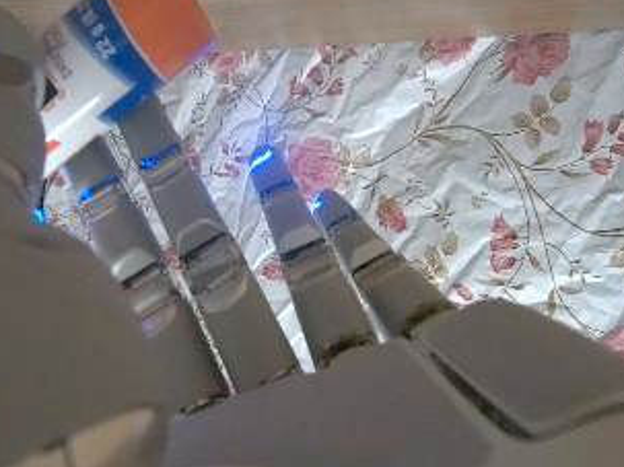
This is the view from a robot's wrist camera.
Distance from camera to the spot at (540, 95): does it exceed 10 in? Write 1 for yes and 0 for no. 1
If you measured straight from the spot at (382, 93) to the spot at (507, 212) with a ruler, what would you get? Estimated: 7.5 in.
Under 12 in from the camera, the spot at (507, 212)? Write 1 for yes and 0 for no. 0
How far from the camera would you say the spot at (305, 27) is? 20.4 in.
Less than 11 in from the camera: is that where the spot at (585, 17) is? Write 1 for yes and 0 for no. 0
